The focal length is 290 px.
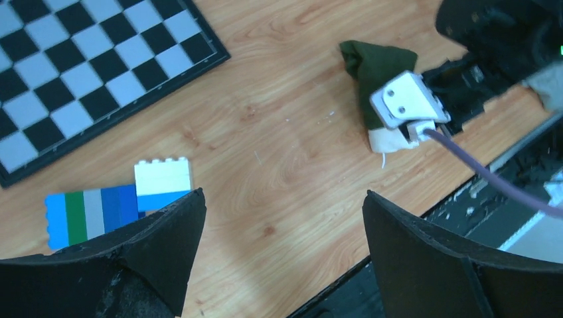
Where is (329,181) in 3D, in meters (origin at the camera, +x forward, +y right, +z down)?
(0.429, 0.064, 0.029)

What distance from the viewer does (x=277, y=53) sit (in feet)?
1.411

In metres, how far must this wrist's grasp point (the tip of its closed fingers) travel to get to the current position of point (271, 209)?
0.265

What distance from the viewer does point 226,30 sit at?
1.371 feet

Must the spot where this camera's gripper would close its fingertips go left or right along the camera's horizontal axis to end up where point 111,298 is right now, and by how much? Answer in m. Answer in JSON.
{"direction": "left", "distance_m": 0.041}

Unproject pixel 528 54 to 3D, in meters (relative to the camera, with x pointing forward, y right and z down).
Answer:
(0.244, 0.209, -0.092)

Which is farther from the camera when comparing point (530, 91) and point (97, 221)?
point (530, 91)

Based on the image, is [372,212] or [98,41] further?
[98,41]

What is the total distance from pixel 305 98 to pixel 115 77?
256mm

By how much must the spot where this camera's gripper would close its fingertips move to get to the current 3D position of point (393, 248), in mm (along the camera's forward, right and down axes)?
(-43, 41, 15)

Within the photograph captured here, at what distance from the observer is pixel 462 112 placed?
31.5 cm

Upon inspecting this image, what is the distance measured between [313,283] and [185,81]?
1.094 ft

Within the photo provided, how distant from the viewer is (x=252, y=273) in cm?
39.6

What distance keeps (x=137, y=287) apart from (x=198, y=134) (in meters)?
0.336

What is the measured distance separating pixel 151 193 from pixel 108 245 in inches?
11.73

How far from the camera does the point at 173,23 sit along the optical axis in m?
0.384

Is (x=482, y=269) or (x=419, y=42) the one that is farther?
(x=419, y=42)

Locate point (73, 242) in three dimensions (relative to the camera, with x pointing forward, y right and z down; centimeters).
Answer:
(33.0, -24.8, 9.4)

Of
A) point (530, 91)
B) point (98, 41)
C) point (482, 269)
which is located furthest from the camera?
point (530, 91)

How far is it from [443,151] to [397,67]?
0.531 feet

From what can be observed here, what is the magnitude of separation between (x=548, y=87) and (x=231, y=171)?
564mm

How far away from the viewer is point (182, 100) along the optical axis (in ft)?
1.306

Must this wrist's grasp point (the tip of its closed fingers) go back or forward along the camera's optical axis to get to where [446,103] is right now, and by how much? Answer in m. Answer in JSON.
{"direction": "forward", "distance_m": 0.163}

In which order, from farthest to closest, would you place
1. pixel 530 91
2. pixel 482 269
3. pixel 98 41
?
1. pixel 530 91
2. pixel 98 41
3. pixel 482 269

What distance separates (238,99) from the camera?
0.413 m

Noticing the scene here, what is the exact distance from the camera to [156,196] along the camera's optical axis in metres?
0.351

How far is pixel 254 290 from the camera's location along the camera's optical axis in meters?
0.395
